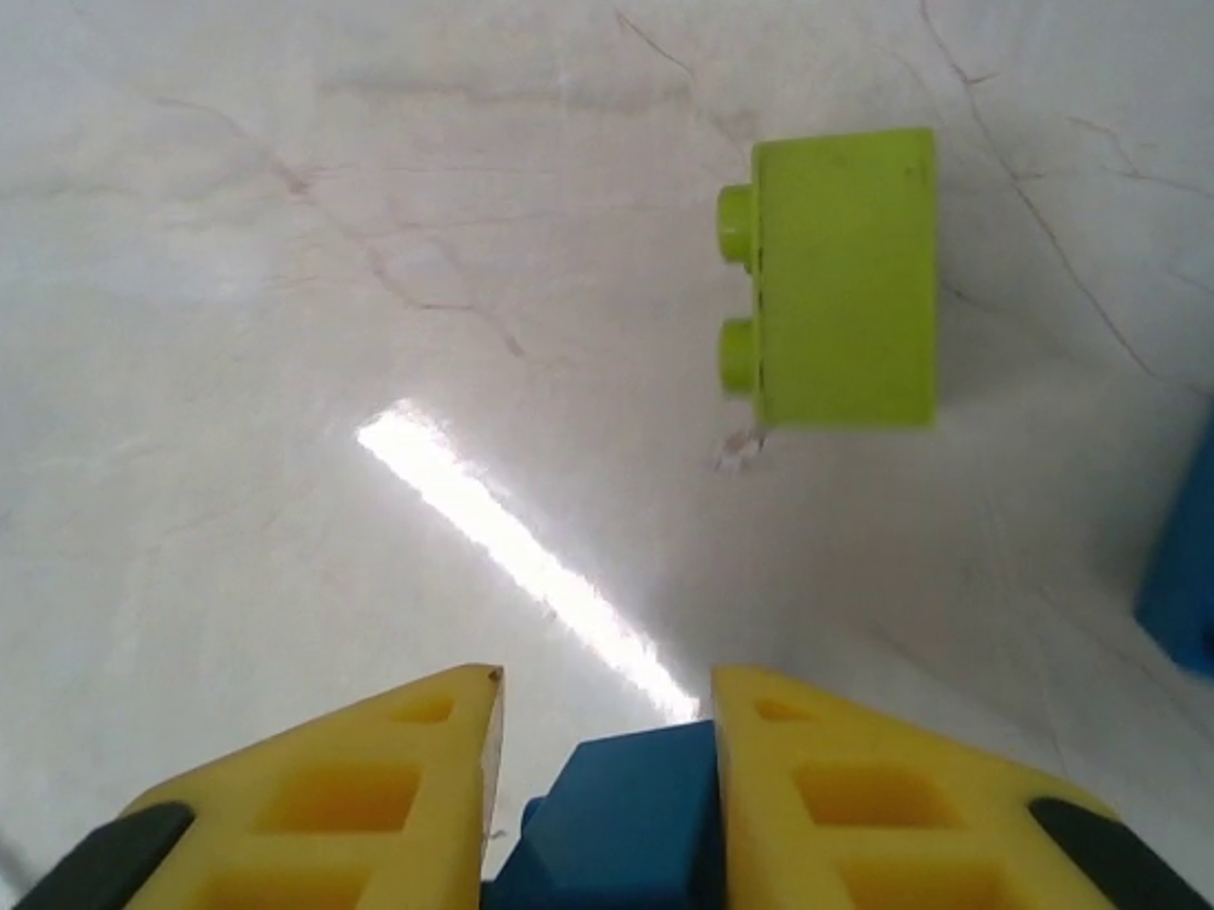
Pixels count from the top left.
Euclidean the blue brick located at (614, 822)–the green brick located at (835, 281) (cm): 5.8
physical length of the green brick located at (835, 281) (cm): 3.1
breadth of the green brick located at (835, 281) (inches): 0.7
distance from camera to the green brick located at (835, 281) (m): 0.093
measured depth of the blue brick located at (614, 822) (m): 0.078
